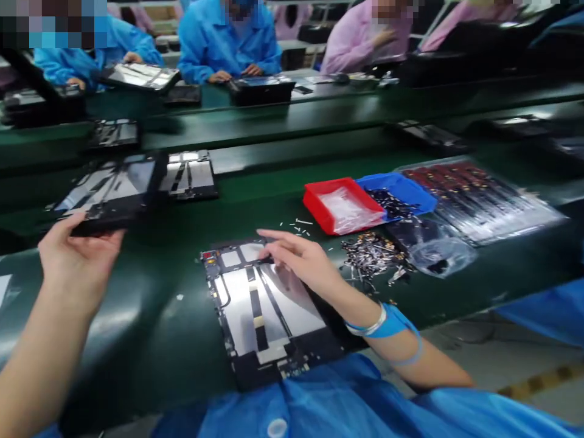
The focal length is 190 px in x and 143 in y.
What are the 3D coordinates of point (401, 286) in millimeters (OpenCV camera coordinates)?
(183, 156, 387)

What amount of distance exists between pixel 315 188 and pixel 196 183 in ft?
0.912

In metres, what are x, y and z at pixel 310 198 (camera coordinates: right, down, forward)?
(0.034, -0.057, 0.410)

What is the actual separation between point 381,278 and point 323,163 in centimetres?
38.7

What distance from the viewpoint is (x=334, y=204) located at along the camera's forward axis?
44.5 centimetres

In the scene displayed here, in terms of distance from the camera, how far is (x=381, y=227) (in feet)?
1.493

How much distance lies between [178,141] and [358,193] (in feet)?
2.160

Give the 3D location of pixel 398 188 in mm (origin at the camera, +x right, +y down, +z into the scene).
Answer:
(233, -93, 500)

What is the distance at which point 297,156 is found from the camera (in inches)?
22.88

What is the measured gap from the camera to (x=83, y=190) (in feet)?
0.721

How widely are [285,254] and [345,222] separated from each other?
0.178 m

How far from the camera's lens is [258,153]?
58.2 cm

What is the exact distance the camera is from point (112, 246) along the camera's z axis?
20.5 cm

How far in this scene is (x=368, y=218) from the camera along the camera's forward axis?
0.388 m

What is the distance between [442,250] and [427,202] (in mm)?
142

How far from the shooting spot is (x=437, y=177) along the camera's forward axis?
0.555 metres

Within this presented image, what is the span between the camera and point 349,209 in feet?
1.415
